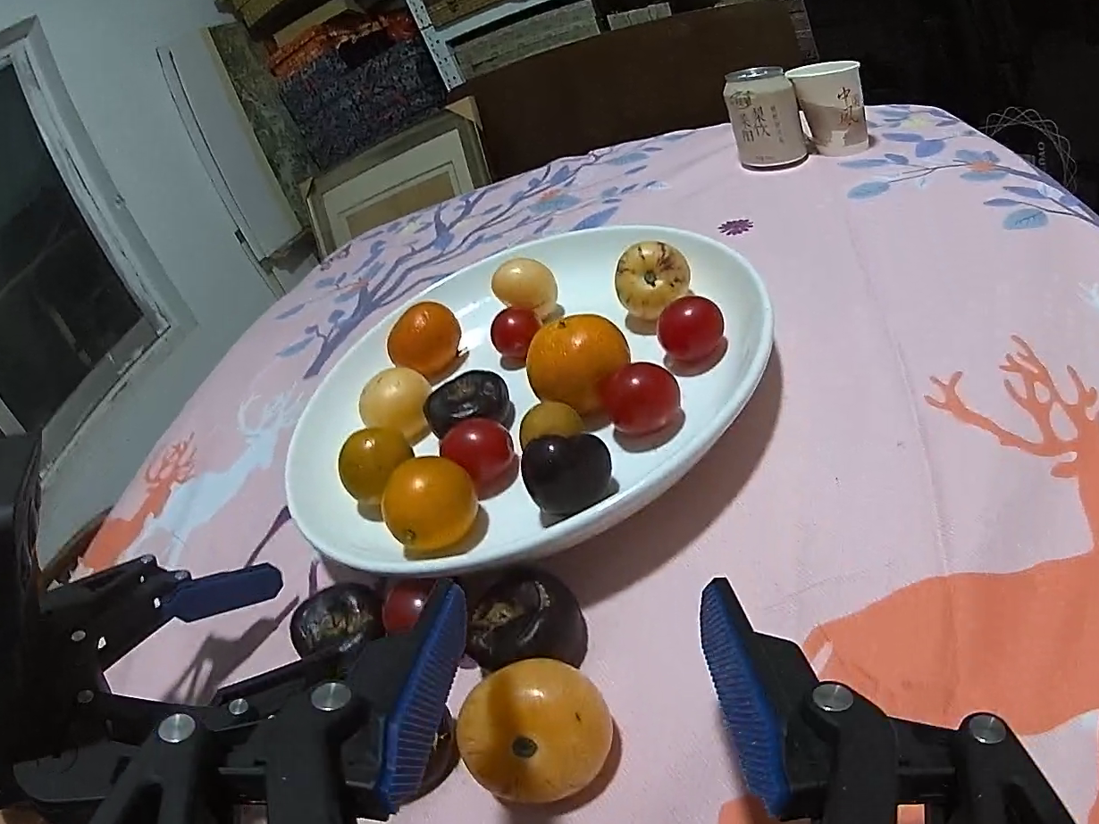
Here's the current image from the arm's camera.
[request] How wide is the tomato at pixel <638, 394> from the gripper's point of view in mm?
[reply] 30 mm
[request] Which sits further from the lens, the tomato at pixel <638, 394> or the yellow-orange round fruit at pixel <534, 728>?
[reply] The tomato
[request] Can you tell how far the orange at pixel <574, 353> is from the camera in mm?
[reply] 230 mm
